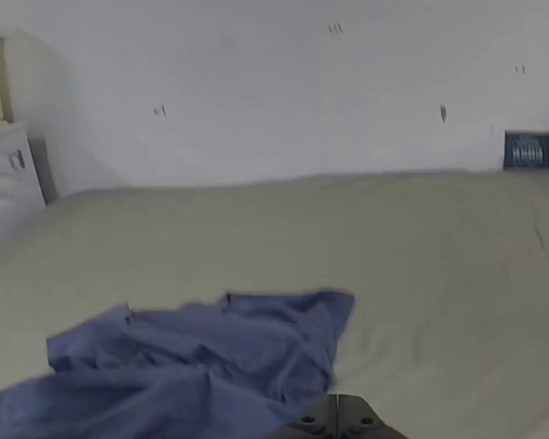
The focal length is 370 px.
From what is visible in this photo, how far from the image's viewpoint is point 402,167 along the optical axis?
3.847 feet

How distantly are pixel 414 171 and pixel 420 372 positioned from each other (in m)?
0.92

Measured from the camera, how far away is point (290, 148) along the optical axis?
4.034 feet

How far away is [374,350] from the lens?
1.356ft

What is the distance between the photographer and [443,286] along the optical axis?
0.50m

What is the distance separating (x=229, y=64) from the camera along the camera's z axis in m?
1.17

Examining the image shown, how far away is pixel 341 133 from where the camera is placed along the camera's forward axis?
1176 mm

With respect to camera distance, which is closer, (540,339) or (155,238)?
(540,339)

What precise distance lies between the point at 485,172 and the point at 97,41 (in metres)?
1.46

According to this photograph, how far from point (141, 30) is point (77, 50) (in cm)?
31.2

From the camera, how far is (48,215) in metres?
1.16

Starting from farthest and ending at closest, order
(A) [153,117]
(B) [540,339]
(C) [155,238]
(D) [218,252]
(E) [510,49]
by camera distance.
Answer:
1. (A) [153,117]
2. (E) [510,49]
3. (C) [155,238]
4. (D) [218,252]
5. (B) [540,339]

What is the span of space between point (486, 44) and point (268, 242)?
0.94m

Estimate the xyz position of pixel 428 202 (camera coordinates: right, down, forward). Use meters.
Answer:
(0.367, -0.043, 0.828)

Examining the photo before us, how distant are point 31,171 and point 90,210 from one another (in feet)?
1.60

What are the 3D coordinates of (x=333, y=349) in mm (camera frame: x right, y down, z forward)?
(70, 159, 426)

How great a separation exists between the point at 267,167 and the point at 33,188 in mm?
982

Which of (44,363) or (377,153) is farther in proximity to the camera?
(377,153)

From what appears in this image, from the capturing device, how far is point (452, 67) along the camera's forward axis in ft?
3.33

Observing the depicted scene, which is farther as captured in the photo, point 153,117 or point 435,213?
point 153,117

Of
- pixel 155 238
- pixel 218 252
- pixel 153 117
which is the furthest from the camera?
pixel 153 117

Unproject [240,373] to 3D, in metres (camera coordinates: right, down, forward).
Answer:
(-0.042, 0.169, 0.385)

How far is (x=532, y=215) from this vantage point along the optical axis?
0.67 meters
